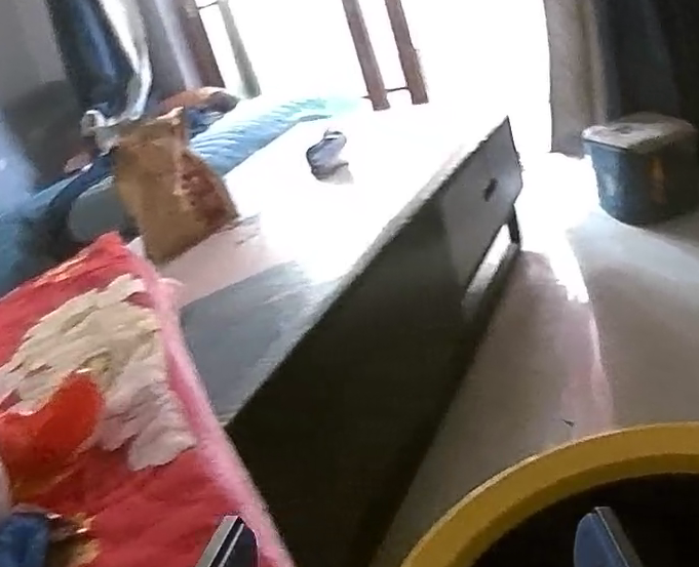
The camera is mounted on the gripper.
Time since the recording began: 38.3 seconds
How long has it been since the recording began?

38.3 seconds

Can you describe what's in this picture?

A bright, slightly blurry room has a long table with a paper bag and a small object on it, red patterned fabric to the left, a lidded container near the curtain, and a yellow-rimmed round object in front.

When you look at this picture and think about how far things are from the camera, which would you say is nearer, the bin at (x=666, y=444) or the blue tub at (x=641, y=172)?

The bin

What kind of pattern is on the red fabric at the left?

Large cream and orange-red shapes

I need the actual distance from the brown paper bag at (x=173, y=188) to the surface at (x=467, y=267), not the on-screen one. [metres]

0.60 meters

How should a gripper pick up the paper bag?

Gently, by its top edge

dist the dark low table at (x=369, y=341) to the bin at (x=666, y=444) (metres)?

0.60 meters

